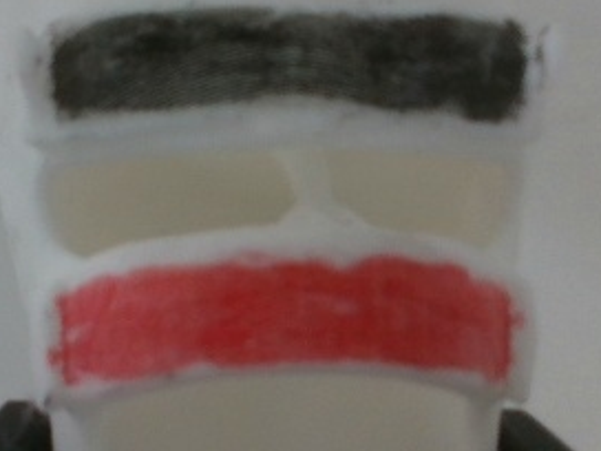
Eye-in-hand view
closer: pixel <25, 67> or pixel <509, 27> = Pixel <25, 67>
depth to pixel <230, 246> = 8.3 centimetres
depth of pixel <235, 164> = 8.5 centimetres
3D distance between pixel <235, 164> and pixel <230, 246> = 0.7 centimetres
